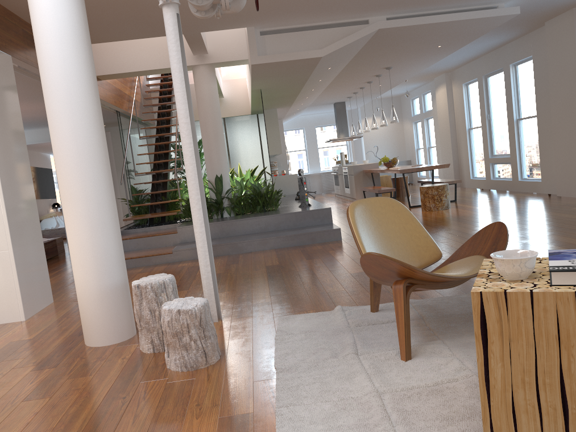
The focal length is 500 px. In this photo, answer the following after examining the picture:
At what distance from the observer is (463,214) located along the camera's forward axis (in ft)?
23.8

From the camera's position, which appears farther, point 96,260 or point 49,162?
point 49,162

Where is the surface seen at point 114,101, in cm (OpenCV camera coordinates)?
(-274, -181, 797)

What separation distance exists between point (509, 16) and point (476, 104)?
4.77 m

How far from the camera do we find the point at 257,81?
7.34 metres

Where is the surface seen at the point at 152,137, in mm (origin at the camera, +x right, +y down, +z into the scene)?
(-2472, -1432, 9167)

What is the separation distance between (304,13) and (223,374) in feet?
14.9

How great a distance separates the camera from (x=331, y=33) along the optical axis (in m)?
6.29

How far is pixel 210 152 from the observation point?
24.0 feet

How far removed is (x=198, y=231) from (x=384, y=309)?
4.33ft

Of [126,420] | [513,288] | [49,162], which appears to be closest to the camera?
[513,288]

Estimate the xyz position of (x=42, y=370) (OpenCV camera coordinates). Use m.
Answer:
(-1.42, 0.89, 2.90)

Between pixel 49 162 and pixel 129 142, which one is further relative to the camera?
pixel 49 162

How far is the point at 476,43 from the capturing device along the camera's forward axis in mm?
8770

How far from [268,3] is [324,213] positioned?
278cm

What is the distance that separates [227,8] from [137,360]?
244 centimetres

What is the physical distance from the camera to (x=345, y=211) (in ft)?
31.8

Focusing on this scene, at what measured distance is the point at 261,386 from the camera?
2.32 m

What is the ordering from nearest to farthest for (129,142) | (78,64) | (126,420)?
(126,420), (78,64), (129,142)

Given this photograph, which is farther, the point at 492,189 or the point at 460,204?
the point at 492,189

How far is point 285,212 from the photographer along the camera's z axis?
274 inches

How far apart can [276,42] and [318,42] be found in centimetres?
52

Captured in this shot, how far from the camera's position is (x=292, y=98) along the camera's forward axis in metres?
9.58
